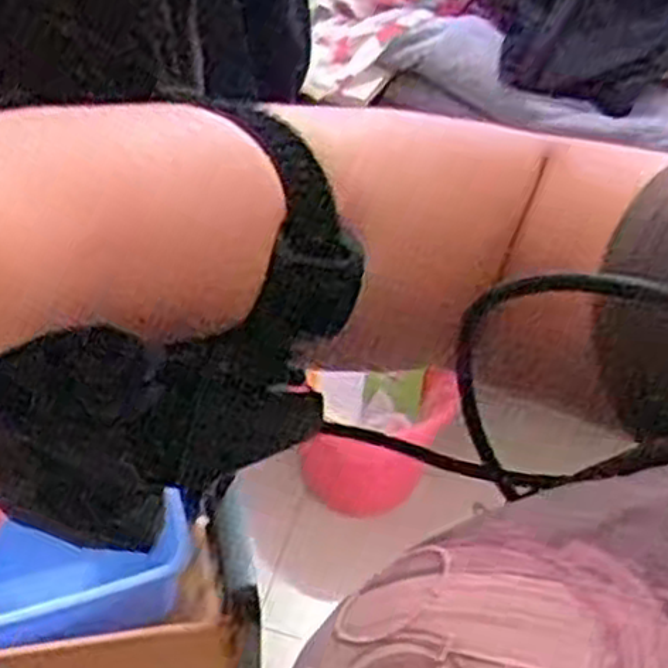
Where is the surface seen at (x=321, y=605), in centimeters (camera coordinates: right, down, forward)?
(-1.6, 39.1, 143.7)

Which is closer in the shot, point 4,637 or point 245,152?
point 245,152

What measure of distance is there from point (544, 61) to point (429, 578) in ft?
3.418

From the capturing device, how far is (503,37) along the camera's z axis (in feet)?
4.115

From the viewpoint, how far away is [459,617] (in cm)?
25.2

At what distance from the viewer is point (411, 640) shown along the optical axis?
0.825ft

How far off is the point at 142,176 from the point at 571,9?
102.1cm

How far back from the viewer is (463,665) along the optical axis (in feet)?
0.791

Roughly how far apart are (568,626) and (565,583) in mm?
12

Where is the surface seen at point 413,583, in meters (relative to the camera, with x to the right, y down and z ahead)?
(0.021, 0.066, 0.266)

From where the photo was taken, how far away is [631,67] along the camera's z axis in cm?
126.1

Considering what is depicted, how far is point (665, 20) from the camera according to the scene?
124.2cm

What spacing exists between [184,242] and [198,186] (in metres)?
0.016

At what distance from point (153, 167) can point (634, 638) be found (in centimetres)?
16.7

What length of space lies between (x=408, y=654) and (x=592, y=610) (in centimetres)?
4.5

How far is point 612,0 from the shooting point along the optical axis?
1.182 metres

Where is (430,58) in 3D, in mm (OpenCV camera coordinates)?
(108, -318, 1263)

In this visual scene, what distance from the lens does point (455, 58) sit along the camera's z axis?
4.121 ft

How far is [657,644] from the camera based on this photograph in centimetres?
22.9
